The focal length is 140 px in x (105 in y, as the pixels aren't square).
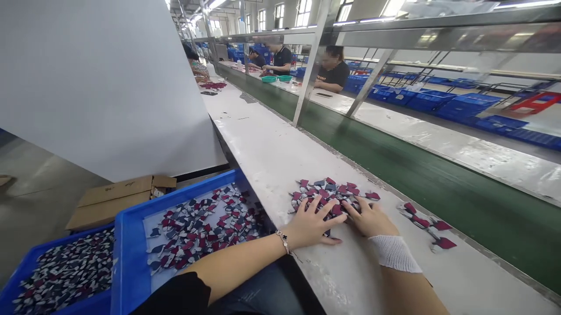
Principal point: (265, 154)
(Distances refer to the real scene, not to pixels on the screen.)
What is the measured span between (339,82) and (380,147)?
1.525m

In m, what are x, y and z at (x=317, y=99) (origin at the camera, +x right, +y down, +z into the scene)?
(0.446, -0.629, 1.186)

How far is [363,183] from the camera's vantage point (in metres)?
0.491

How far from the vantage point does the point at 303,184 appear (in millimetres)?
478

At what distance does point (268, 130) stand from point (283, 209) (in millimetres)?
541

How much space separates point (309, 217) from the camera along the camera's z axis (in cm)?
35.0

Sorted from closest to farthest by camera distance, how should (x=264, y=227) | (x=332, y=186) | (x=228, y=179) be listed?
(x=332, y=186), (x=264, y=227), (x=228, y=179)

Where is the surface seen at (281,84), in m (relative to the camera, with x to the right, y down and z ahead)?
(0.178, -1.053, 1.571)

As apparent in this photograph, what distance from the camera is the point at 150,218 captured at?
1.940ft

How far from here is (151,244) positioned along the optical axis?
0.521m

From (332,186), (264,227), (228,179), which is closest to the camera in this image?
(332,186)

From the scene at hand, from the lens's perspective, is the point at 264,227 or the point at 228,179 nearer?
the point at 264,227

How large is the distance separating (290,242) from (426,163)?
77.9 cm

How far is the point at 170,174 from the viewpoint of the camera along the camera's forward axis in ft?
3.847

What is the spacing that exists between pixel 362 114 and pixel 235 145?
3.183 ft

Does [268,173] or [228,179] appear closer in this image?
[268,173]

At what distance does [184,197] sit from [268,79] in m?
1.766

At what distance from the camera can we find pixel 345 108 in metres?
1.045

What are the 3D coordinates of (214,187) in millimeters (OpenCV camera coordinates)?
(-256, 225, 689)

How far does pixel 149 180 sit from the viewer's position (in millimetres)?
1099

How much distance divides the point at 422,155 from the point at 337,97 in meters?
0.937

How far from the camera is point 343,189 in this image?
44.8 cm
